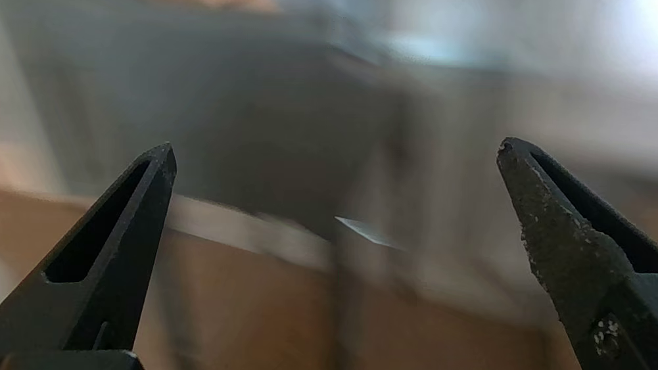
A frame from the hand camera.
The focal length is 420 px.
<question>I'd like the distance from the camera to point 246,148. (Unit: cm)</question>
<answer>45.3 centimetres</answer>
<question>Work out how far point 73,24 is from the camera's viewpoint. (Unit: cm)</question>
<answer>44.3 centimetres</answer>
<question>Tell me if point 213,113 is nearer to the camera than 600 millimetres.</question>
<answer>Yep</answer>
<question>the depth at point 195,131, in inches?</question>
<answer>18.4 inches</answer>
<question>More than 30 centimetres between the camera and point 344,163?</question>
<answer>Yep</answer>
